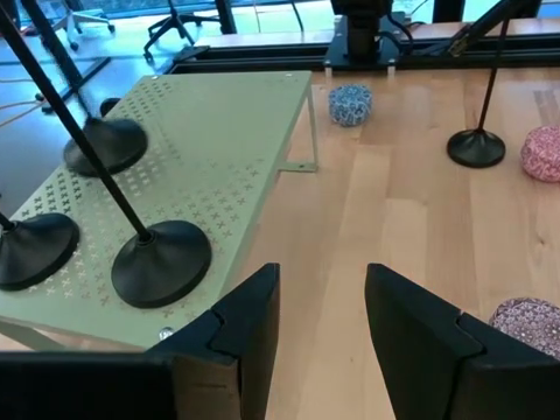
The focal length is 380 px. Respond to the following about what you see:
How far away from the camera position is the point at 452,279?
370 mm

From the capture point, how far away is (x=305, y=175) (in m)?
0.511

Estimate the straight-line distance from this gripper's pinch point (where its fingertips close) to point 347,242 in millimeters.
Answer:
321

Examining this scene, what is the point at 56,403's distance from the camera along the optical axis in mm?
36

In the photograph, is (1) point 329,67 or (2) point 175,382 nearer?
(2) point 175,382

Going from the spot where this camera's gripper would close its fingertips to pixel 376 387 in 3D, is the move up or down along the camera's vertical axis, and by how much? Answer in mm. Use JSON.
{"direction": "down", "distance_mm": 130}

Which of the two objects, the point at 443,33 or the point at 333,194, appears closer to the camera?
the point at 333,194

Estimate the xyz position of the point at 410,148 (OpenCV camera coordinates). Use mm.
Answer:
(177, -83, 510)

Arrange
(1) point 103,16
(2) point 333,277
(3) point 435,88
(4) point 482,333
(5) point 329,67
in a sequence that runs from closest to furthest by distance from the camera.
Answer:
(4) point 482,333 → (2) point 333,277 → (3) point 435,88 → (5) point 329,67 → (1) point 103,16

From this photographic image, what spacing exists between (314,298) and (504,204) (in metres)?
0.242

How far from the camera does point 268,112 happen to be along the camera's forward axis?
373mm

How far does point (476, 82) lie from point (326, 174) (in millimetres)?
307

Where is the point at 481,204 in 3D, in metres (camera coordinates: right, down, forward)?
(0.230, -0.006, 0.425)

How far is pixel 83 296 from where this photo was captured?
259 mm

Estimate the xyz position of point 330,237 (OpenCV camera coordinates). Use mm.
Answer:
(58, 31, 431)

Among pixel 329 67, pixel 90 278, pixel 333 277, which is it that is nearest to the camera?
pixel 90 278

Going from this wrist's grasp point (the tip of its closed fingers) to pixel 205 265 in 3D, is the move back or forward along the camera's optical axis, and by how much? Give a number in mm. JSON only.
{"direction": "forward", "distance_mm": 142}

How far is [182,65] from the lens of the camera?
0.766 m

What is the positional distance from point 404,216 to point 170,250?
28.4 centimetres

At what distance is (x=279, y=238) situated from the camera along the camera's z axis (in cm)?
44.3

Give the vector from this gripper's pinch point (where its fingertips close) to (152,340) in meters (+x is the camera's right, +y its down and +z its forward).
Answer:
(-0.089, 0.058, 0.118)

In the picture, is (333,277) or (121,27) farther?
(121,27)

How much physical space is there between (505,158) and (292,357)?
0.361m

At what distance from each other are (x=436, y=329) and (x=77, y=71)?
3510 millimetres

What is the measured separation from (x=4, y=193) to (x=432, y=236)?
239.4 cm

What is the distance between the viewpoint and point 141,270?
0.798 feet

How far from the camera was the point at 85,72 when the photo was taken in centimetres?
305.2
